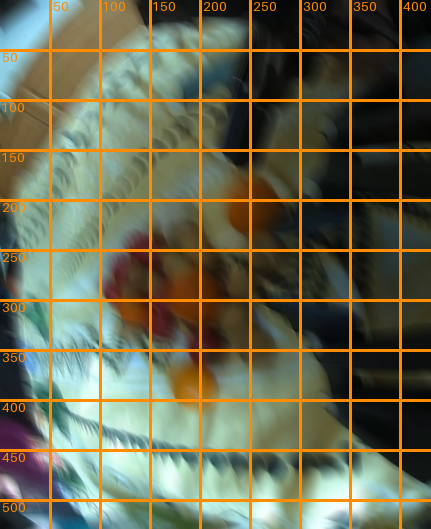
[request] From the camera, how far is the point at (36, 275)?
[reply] 57.5 cm
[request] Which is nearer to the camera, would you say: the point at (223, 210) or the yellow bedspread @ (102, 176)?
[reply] the point at (223, 210)
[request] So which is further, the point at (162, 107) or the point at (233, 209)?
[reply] the point at (162, 107)
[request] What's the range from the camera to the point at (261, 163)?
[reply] 15.0 cm
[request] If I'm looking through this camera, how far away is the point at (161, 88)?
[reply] 25.2 cm
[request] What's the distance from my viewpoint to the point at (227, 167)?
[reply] 16.9 cm
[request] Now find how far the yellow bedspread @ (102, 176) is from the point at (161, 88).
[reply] 18.5 cm
